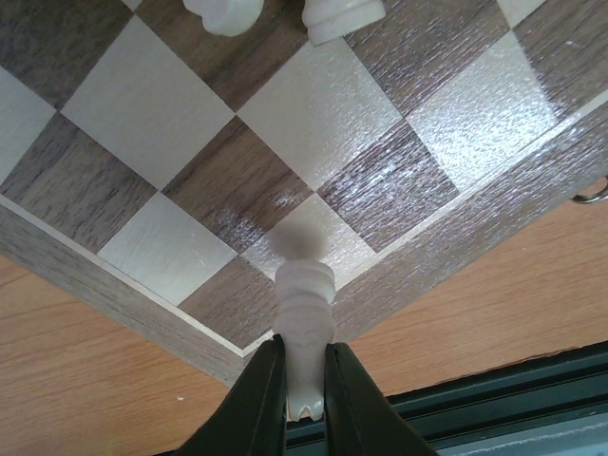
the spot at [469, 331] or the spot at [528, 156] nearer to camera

the spot at [528, 156]

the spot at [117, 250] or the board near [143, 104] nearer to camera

the board near [143, 104]

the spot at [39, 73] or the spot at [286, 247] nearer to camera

the spot at [39, 73]

